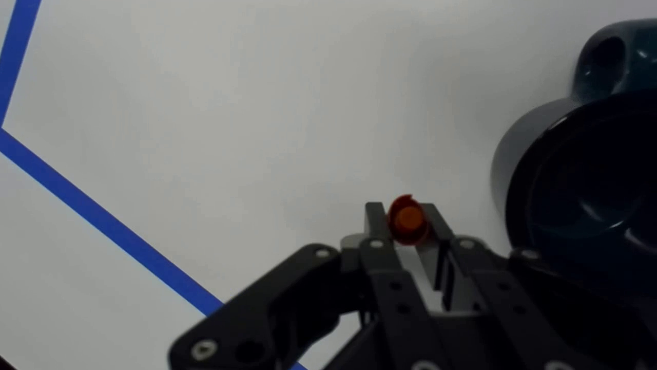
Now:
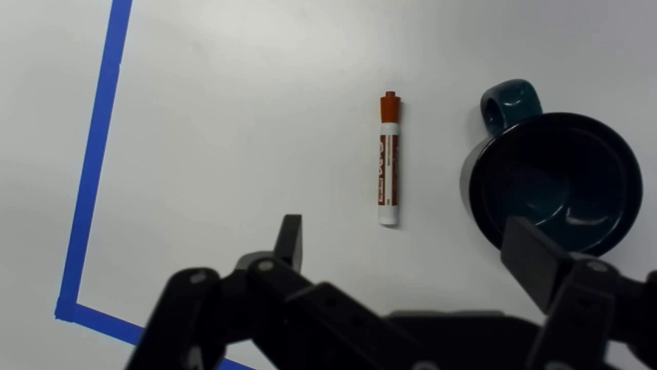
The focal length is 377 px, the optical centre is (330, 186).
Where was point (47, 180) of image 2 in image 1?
out of view
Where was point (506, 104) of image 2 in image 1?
[641, 54]
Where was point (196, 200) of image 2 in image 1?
[158, 47]
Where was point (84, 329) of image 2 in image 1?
[3, 156]
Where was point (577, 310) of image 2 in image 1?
on the gripper
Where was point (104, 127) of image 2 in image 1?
out of view
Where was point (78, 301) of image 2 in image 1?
[0, 121]
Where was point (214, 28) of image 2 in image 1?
out of view
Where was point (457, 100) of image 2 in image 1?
[549, 30]
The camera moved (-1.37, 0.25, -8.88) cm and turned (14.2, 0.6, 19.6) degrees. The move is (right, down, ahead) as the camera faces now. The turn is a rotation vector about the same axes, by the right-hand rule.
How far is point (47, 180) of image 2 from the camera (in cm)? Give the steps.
Match in image 1: out of view, so can't triangulate
Depth by eye ≈ 43.6 cm
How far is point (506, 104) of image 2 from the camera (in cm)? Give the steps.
Match in image 1: (641, 54)
Lens distortion: small
Corrected for the turn = (641, 54) rotated by (-14.2, -0.6, -19.6) degrees = (568, 66)
Parallax in x = 568 - 506 = 62 px
Pixels from centre = 568 - 330 = 238 px
Depth = (focal length × move right - pixels from centre × move ahead) / parallax = (377 × (-1.37) - 238 × (-8.88)) / 62 = (-516.49 - (-2113.44)) / 62 = 1596.95 / 62 = 25.8 cm
